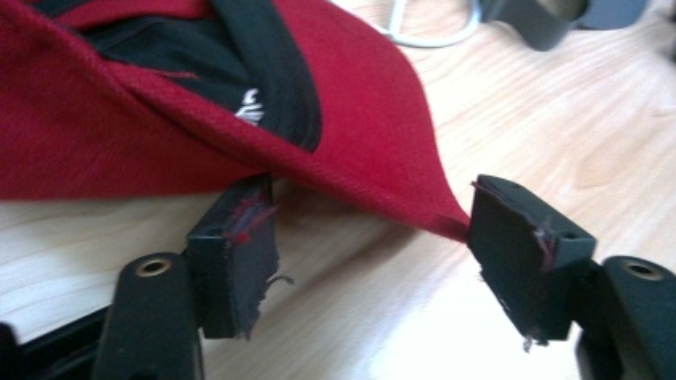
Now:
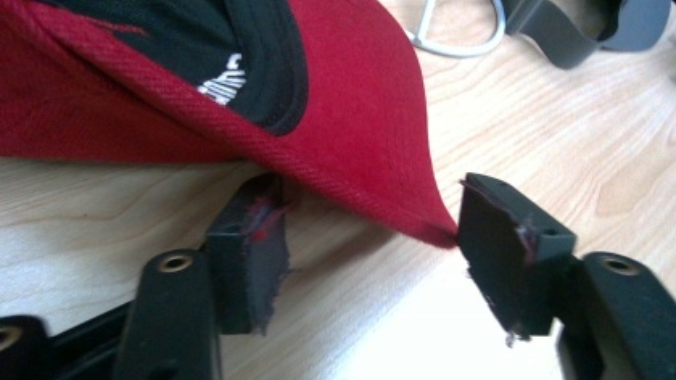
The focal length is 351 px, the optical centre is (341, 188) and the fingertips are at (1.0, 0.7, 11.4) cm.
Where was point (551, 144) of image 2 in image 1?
[528, 123]
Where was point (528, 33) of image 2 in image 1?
[504, 19]
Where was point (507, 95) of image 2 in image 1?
[483, 80]
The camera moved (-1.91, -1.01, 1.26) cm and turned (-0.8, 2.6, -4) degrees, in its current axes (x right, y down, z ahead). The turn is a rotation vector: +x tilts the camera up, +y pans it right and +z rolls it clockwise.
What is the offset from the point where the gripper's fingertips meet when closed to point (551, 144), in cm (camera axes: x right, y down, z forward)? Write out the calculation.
Match in image 1: (528, 123)
Lens distortion: small
Corrected for the turn = (528, 123) rotated by (0.8, -2.6, 4) degrees = (513, 132)
Parallax in x = 513 - 551 = -38 px
Pixels from centre = 513 - 341 = 172 px
Depth = (focal length * move right - pixels from centre * move ahead) / parallax = (351 * (-1.91) - 172 * 1.26) / (-38) = (-670.41 - 216.72) / (-38) = -887.13 / (-38) = 23.3 cm
Right of the camera: about 14.1 cm
Down from the camera: about -3.0 cm
Offset = (right, down, depth) - fingertips = (14.1, -3.0, 23.3) - (1.0, 0.7, 11.4) = (13.1, -3.7, 11.9) cm
Between the fingers? no
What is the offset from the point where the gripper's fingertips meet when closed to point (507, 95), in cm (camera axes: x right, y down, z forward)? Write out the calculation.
Match in image 1: (483, 80)
Lens distortion: small
Corrected for the turn = (483, 80) rotated by (0.8, -2.6, 4) degrees = (473, 86)
Parallax in x = 473 - 507 = -34 px
Pixels from centre = 473 - 341 = 132 px
Depth = (focal length * move right - pixels from centre * move ahead) / parallax = (351 * (-1.91) - 132 * 1.26) / (-34) = (-670.41 - 166.32) / (-34) = -836.73 / (-34) = 24.6 cm
Right of the camera: about 11.8 cm
Down from the camera: about -6.6 cm
Offset = (right, down, depth) - fingertips = (11.8, -6.6, 24.6) - (1.0, 0.7, 11.4) = (10.8, -7.3, 13.2) cm
Between the fingers? no
